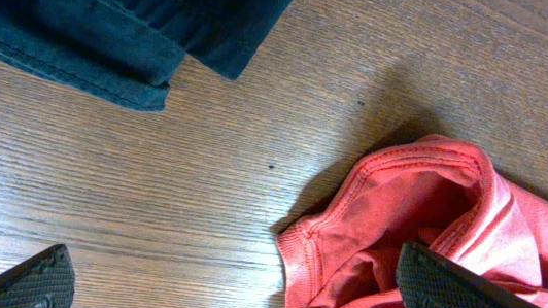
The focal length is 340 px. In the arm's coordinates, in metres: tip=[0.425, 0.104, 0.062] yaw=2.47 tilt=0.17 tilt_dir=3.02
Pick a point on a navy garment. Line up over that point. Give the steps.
Navy garment: pixel (94, 22)
Going straight down, the gripper lands at: (215, 160)
Offset right in the image ≈ -0.038 m
Offset up in the image ≈ 0.063 m
Image right, in the arm's axes = (cos(yaw), sin(yaw)) = (cos(2.47), sin(2.47)) = (-0.783, 0.622)
Image up, in the arm's axes = (-sin(yaw), cos(yaw)) = (-0.622, -0.783)
Move = offset right · image right + offset up · image up = -0.038 · (-0.783, 0.622) + 0.063 · (-0.622, -0.783) = (-0.009, -0.073) m
Goal = tip + move = (0.425, 0.104) + (-0.009, -0.073) = (0.416, 0.031) m
Length of the move = √((-0.009)² + (-0.073)²) = 0.074 m
Lined up before the move (within 0.02 m)? 0.074 ≥ 0.02, so no
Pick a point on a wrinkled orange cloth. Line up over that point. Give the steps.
Wrinkled orange cloth: pixel (425, 194)
Going straight down, the gripper lands at: (215, 160)
Offset right in the image ≈ 0.109 m
Offset up in the image ≈ -0.020 m
Image right, in the arm's axes = (cos(yaw), sin(yaw)) = (cos(2.47), sin(2.47)) = (-0.783, 0.622)
Image up, in the arm's axes = (-sin(yaw), cos(yaw)) = (-0.622, -0.783)
Move = offset right · image right + offset up · image up = 0.109 · (-0.783, 0.622) + (-0.020) · (-0.622, -0.783) = (-0.073, 0.083) m
Goal = tip + move = (0.425, 0.104) + (-0.073, 0.083) = (0.352, 0.187) m
Length of the move = √((-0.073)² + 0.083²) = 0.111 m
Lined up before the move (within 0.02 m)? 0.111 ≥ 0.02, so no
